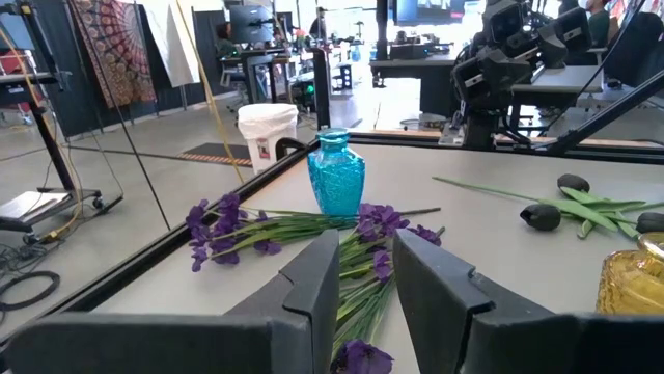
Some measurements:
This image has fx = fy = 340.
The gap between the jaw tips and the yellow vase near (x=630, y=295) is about 0.24 meters.
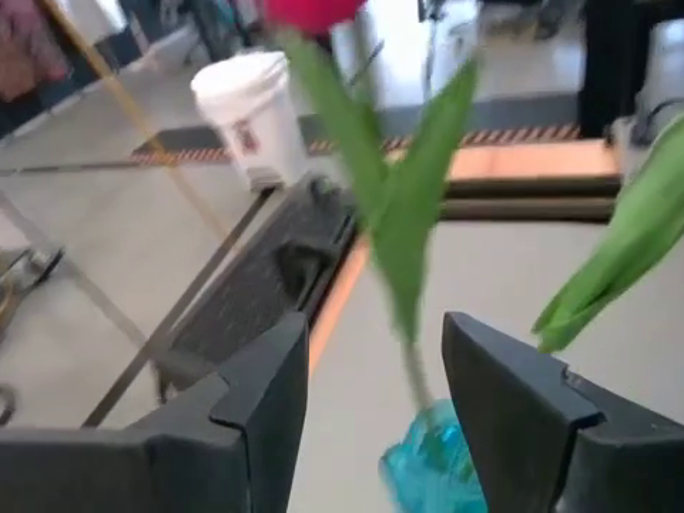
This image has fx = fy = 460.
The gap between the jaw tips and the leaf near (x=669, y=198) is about 0.09 meters.
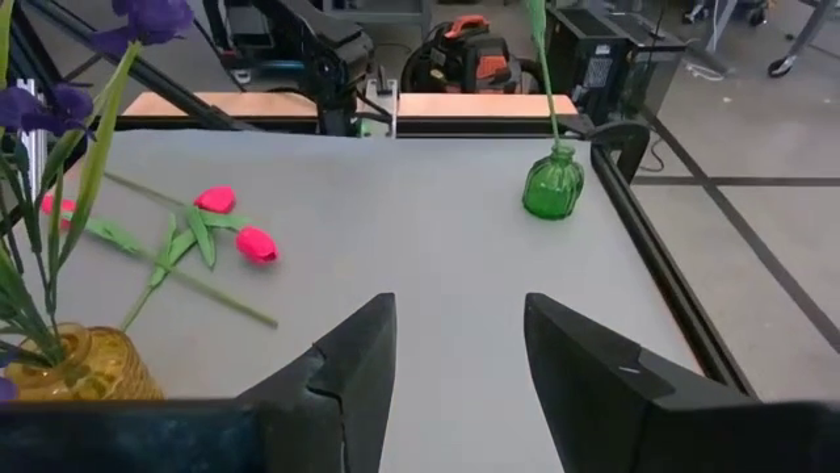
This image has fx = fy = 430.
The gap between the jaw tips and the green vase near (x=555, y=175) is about 0.42 meters.
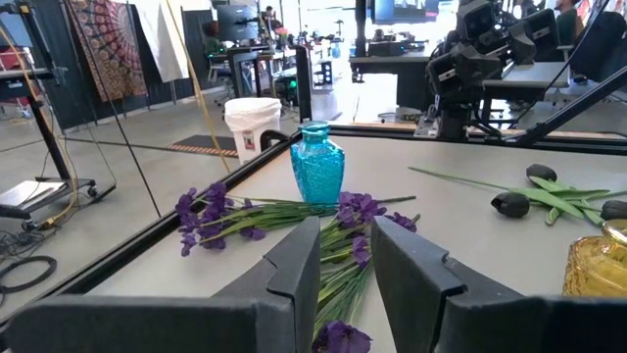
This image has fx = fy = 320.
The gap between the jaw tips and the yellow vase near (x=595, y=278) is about 0.24 meters.
